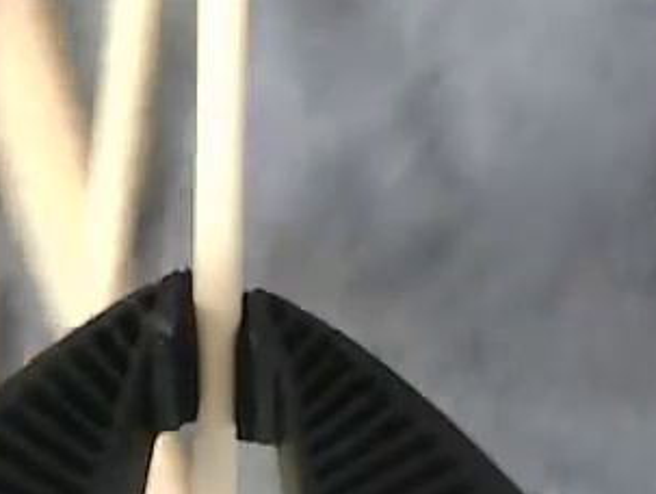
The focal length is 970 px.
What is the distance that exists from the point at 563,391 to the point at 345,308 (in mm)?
40

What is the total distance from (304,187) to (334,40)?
2.3cm

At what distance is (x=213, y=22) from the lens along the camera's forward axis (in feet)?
0.410

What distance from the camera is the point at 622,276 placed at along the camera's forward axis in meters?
0.157

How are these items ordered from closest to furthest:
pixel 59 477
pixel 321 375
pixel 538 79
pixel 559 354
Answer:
pixel 59 477, pixel 321 375, pixel 538 79, pixel 559 354

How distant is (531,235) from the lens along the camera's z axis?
152mm

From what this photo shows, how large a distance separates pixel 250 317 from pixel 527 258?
5.1 cm

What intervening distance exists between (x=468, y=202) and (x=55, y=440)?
0.075m

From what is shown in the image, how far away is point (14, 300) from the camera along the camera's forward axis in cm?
15.3

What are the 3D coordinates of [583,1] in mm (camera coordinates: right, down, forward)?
(36, -34, 135)

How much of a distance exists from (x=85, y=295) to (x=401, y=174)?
0.052 metres

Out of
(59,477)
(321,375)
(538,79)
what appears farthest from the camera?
(538,79)

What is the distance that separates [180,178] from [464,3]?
0.048 metres

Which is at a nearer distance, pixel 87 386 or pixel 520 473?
pixel 87 386

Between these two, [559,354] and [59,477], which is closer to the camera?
[59,477]

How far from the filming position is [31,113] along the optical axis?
0.445 feet

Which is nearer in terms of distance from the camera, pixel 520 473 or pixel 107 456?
pixel 107 456

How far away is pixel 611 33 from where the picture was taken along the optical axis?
13.8 centimetres

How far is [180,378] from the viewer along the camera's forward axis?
117mm

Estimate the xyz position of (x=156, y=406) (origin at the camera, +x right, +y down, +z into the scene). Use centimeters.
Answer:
(-1.9, 1.8, 11.2)

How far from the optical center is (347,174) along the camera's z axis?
0.145m

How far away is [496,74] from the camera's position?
0.139m

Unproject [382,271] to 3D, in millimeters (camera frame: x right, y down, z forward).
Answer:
(8, 4, 154)
